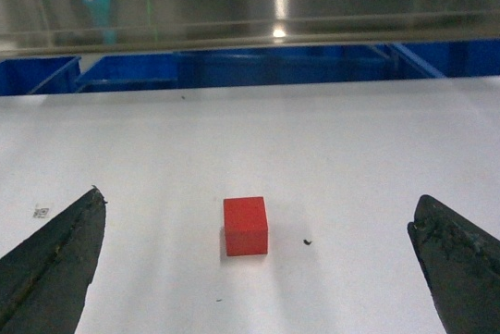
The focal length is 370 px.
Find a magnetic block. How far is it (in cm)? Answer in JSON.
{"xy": [245, 225], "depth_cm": 30.0}
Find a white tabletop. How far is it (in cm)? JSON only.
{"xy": [200, 139], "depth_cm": 45.7}
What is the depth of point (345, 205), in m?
0.359
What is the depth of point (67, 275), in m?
0.080
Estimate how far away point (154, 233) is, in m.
0.344
